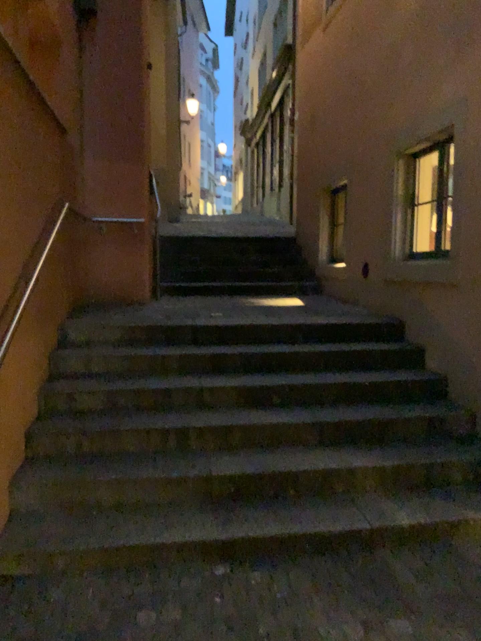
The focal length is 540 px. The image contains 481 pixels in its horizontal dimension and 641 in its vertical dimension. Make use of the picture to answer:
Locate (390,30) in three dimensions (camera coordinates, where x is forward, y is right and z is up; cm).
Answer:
(458, 130, 243)

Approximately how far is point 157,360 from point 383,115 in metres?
2.96

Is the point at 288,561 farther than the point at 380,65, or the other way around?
the point at 380,65

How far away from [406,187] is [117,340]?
2692 mm

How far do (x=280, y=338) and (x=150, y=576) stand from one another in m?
2.24

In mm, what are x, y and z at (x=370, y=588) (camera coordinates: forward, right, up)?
(2332, 572, -1199)

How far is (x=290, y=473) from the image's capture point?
2.92 m

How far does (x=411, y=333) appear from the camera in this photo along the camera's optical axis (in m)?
4.34

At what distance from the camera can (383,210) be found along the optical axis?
4875mm

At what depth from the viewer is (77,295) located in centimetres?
465

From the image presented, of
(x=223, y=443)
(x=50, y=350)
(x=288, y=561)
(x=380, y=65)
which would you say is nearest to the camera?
(x=288, y=561)

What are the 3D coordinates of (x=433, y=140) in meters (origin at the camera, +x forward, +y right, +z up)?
(3.94, 1.43, 1.28)

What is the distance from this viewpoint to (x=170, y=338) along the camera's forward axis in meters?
4.12

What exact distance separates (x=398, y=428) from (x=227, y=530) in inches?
55.0

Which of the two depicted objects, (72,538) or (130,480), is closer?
(72,538)

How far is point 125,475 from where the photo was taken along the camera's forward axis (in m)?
2.82

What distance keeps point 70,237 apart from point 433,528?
3283 mm

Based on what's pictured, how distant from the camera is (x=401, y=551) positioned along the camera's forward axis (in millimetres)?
2629

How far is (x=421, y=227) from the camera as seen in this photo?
169 inches

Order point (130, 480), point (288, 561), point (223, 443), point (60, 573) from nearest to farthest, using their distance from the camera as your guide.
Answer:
point (60, 573) < point (288, 561) < point (130, 480) < point (223, 443)

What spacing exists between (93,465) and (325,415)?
1424mm

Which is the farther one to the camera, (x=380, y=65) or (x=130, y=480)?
(x=380, y=65)

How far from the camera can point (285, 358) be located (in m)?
3.95
